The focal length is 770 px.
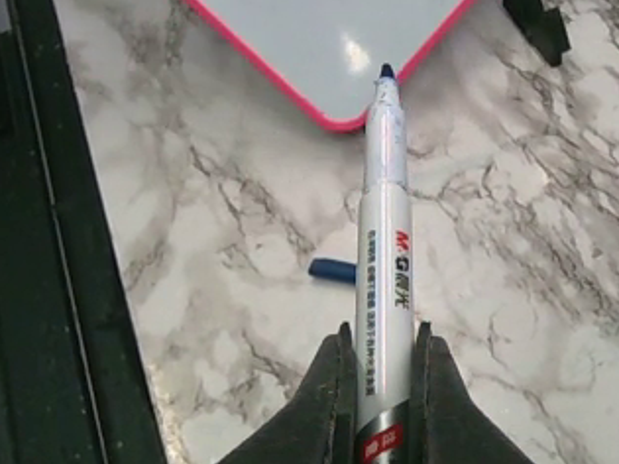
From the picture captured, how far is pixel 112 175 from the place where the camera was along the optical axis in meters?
0.55

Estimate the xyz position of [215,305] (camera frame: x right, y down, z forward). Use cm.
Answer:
(-5.5, 4.5, 47.8)

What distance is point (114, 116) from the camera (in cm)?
57.8

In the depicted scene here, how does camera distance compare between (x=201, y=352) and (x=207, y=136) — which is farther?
(x=207, y=136)

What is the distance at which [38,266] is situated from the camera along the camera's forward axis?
0.52 metres

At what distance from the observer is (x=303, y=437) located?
9.2 cm

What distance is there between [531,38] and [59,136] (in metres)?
0.34

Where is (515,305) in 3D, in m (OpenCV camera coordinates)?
(0.121, 0.043, 0.441)

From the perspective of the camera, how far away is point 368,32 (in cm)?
48.1

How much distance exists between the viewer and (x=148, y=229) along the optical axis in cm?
51.8

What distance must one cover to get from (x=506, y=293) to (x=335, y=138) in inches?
6.50

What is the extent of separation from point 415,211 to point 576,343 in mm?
132

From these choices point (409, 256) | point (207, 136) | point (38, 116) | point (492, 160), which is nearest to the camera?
point (409, 256)

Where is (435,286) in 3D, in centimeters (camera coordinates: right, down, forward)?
(7.6, 3.2, 45.7)

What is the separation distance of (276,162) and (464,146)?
0.13 meters

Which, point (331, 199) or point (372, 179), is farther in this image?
point (331, 199)

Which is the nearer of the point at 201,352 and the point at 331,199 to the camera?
the point at 201,352

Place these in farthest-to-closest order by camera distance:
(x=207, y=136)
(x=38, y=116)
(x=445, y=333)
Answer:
(x=38, y=116)
(x=207, y=136)
(x=445, y=333)

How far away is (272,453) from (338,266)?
383 mm

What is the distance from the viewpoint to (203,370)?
456 mm

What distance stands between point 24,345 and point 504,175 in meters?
0.31

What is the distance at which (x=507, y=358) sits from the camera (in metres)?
0.42

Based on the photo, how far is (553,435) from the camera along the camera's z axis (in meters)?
0.40
